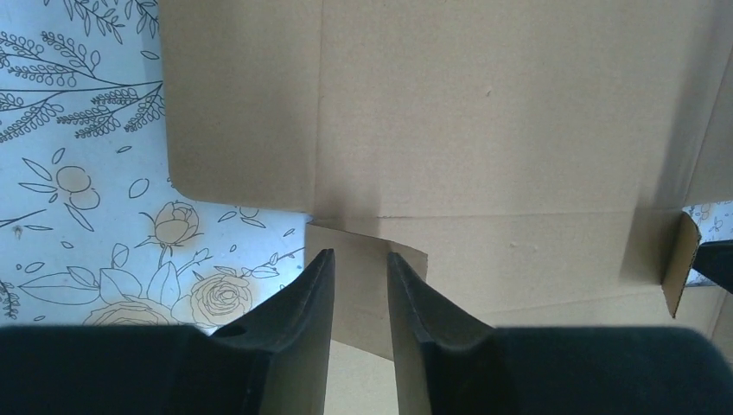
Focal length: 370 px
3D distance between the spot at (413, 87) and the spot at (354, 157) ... 0.042 m
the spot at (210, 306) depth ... 0.166 m
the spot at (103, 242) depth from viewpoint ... 0.146 m
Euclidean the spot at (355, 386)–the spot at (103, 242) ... 0.141 m
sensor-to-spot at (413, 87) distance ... 0.168 m
